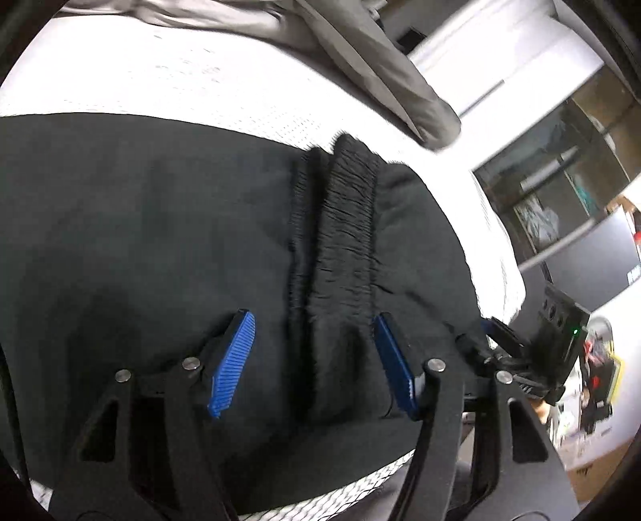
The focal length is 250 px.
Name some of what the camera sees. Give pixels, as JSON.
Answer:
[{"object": "gathered waistband", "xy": [348, 225]}]

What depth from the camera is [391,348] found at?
9.1 cm

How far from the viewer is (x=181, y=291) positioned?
0.368ft

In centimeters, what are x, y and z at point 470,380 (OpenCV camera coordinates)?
(5.5, 4.3, 6.6)

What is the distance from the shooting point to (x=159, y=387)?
0.199ft

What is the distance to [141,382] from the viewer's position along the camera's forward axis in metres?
0.06

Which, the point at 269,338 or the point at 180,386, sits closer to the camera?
the point at 180,386

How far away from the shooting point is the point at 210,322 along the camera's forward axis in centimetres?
11.2

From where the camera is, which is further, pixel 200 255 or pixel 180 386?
pixel 200 255

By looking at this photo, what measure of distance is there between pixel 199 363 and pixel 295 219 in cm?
11.0

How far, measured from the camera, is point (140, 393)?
0.06m

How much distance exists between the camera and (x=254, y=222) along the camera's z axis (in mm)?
149

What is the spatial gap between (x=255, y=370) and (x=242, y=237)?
0.08 metres

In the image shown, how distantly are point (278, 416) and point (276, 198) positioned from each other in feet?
0.44

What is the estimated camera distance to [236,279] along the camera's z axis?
0.13 meters

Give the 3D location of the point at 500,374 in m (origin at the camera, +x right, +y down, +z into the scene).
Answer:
(0.067, 0.042, 0.062)

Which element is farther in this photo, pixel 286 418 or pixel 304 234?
pixel 304 234

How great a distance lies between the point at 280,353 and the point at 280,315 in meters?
0.02
